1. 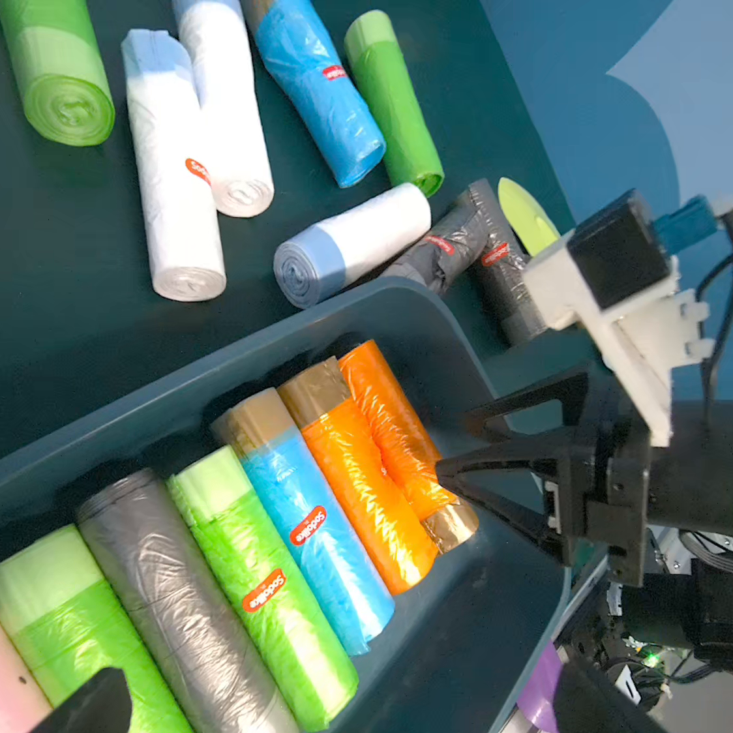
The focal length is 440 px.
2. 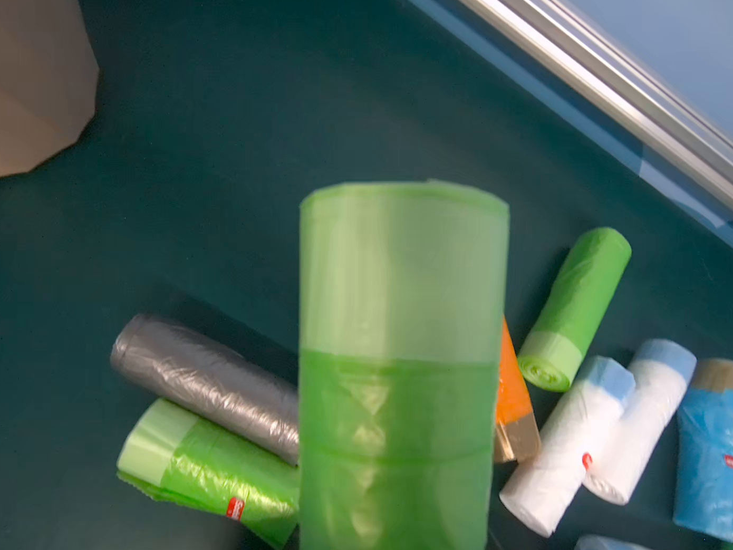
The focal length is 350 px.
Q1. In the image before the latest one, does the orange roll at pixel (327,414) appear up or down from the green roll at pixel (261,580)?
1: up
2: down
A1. 1

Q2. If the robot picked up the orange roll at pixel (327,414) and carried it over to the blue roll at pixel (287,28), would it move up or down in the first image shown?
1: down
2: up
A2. 2

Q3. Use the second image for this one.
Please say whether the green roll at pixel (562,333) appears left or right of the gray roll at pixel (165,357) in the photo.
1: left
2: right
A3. 2

